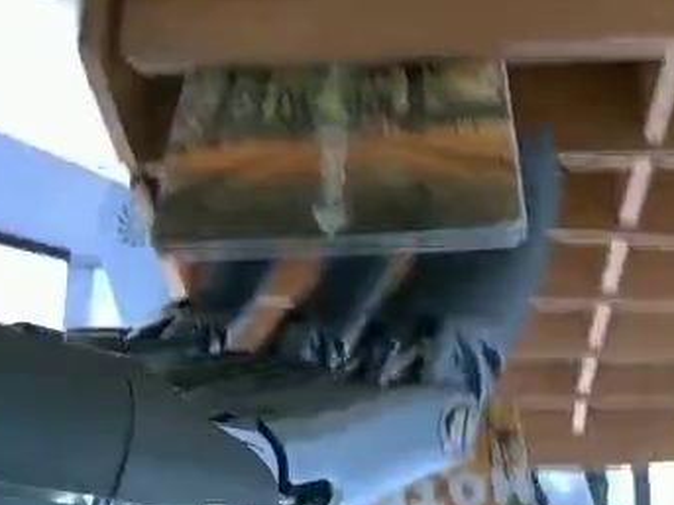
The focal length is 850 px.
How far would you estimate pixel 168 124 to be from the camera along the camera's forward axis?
16.9 centimetres

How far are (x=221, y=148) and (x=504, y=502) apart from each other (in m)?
0.15

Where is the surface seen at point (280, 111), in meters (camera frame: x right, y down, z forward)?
(-0.009, -0.023, 0.140)

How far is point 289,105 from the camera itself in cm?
14.1

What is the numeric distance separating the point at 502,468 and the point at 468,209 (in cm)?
13.9

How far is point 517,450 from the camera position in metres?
0.24

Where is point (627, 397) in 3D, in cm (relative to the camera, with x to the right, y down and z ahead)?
(8.5, 4.2, 24.6)

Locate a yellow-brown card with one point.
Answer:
[342,154]

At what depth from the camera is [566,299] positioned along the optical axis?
0.20 m

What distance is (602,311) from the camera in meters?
0.22

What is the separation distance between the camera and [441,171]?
127 mm

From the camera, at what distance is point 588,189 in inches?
7.34

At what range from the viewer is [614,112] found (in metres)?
0.16
